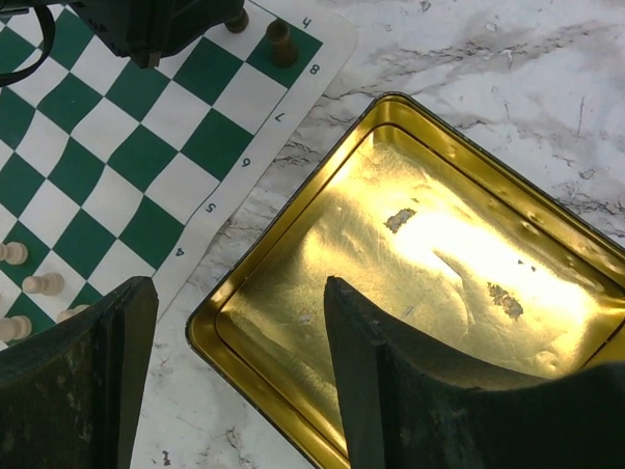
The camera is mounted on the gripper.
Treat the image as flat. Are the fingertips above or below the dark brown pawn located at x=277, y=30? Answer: below
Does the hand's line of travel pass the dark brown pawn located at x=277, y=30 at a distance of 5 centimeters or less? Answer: yes
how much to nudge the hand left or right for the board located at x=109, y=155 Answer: left 9.5 centimeters
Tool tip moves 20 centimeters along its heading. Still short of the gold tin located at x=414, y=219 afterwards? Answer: no
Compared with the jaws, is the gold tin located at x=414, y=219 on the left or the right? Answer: right
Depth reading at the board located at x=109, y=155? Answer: 31.5 centimeters
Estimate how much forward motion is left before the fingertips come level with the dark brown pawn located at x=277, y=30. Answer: 17.9 centimeters
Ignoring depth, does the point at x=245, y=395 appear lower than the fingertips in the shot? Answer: yes
